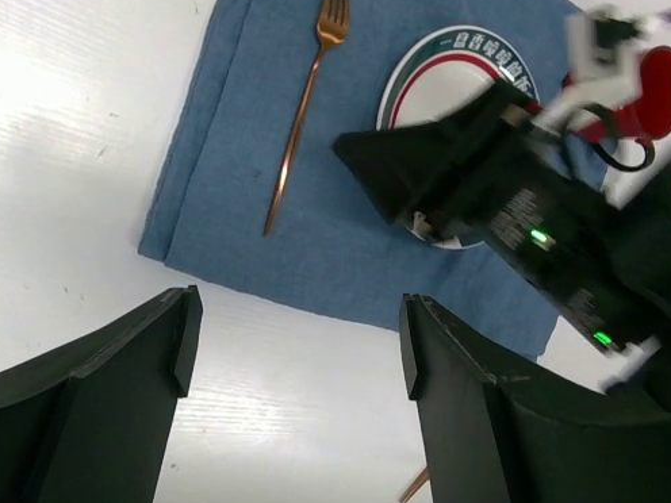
Could you tell me how far apart pixel (624, 35) and pixel (367, 287) really are? I need it in cm.
=> 27.5
What distance separates pixel (624, 35) from the camera? I need it in cm.
=> 26.7
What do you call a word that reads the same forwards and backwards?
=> A word that reads the same in both directions is called a palindrome.
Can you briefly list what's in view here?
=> Blue cloth, fork, plate, red cup-like object, robot arm, gripper fingers
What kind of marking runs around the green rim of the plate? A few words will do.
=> White lettering or characters
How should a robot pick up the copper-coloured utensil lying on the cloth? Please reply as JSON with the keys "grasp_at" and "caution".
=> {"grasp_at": "the middle of the slim handle", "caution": "close gently and avoid dragging the cloth along"}
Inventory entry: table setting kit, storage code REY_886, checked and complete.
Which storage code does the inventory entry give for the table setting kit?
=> The storage code for the table setting kit is REY_886.
farther from camera: pixel (629, 295) or pixel (236, 62)?
=> pixel (236, 62)
Let me know the depth of the fork at (301, 104). I need it in cm.
=> 41.5
